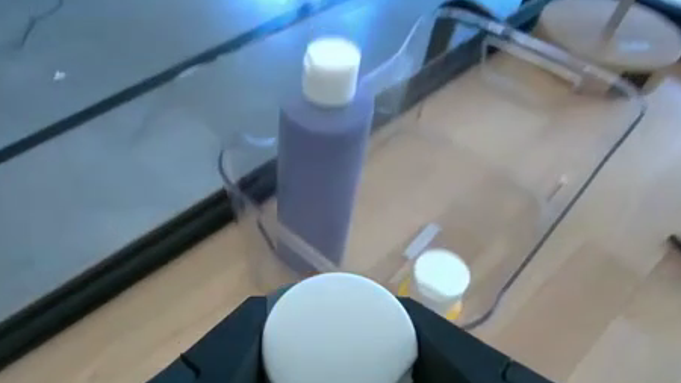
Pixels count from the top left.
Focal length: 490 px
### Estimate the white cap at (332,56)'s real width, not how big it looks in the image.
My estimate is 27 mm.

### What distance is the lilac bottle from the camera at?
That's 248 mm.

